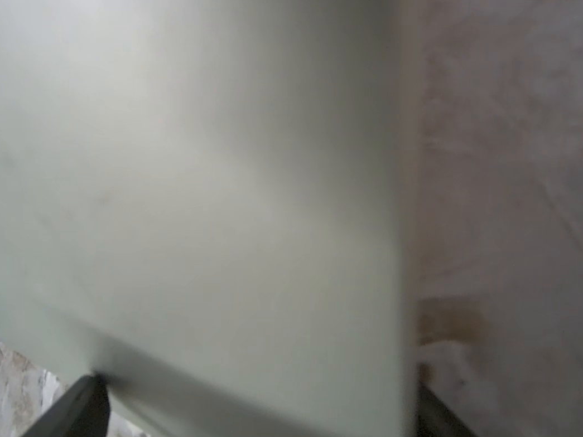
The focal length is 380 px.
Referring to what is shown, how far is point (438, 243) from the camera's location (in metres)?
0.106

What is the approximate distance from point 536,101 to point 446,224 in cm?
3.5

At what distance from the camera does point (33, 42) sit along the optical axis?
38 millimetres

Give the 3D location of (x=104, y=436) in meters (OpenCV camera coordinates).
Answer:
(-0.048, 0.051, 0.097)

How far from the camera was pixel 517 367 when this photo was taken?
0.329 ft

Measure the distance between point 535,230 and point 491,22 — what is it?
51 mm

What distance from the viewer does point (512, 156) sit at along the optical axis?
10.0cm

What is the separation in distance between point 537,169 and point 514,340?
3.9 centimetres

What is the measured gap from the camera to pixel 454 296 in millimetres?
105

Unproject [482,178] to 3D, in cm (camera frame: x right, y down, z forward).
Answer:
(4.8, -1.0, 10.2)

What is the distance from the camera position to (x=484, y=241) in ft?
0.336

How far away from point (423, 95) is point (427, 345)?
0.063 meters

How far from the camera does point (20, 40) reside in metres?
0.038

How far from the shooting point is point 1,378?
0.614 ft

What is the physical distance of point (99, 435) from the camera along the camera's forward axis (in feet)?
0.303

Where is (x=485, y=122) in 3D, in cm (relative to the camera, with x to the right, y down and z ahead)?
(4.9, -2.4, 10.2)
